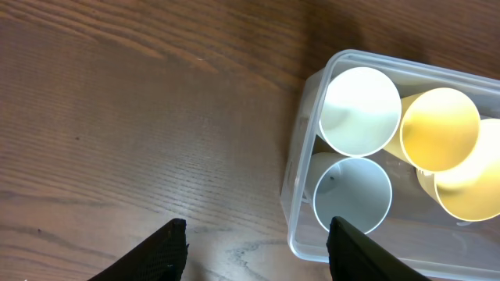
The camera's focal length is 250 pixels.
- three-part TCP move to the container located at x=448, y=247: 27.8 centimeters right, then 21.8 centimeters down, then 18.2 centimeters forward
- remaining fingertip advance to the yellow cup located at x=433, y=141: 15.9 centimeters
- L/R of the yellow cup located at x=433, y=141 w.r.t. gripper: Right
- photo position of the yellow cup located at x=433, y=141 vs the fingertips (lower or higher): Higher
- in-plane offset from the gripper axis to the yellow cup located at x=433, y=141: 18.5 centimeters right, then 4.1 centimeters down
